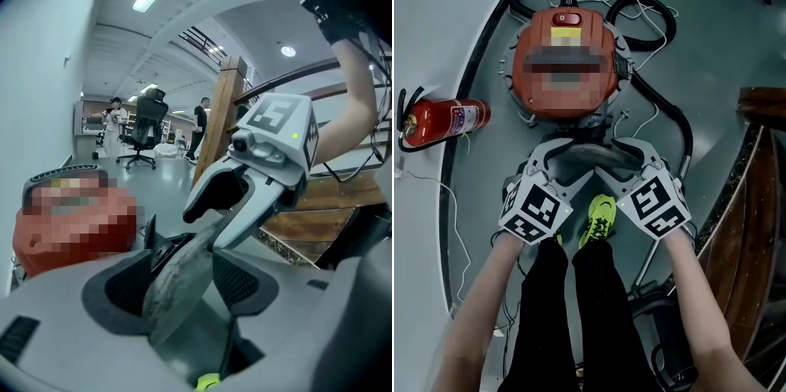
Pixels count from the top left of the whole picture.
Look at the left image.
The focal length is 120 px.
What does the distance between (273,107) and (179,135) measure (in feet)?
19.844

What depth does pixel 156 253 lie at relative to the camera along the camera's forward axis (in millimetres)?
140

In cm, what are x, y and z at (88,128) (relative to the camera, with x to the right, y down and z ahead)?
(-387.8, -253.8, 278.9)

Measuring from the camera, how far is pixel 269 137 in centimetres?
10.8

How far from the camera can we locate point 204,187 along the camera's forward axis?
156 mm

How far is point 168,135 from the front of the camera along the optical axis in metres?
5.253

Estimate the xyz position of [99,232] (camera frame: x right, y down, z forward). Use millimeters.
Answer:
(-98, 38, 91)

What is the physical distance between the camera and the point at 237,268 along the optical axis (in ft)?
0.213

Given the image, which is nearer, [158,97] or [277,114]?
[277,114]

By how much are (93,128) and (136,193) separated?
4522mm

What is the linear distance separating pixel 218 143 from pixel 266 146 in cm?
75.7

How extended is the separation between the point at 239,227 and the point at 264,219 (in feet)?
0.108

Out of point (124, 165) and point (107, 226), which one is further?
point (124, 165)

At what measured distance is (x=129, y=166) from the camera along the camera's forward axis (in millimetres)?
1609

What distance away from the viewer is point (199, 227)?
80.8 centimetres

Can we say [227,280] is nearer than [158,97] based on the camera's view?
Yes

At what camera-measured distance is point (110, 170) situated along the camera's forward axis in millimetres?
1268

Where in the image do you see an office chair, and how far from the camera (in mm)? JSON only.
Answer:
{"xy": [142, 126], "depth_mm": 1341}
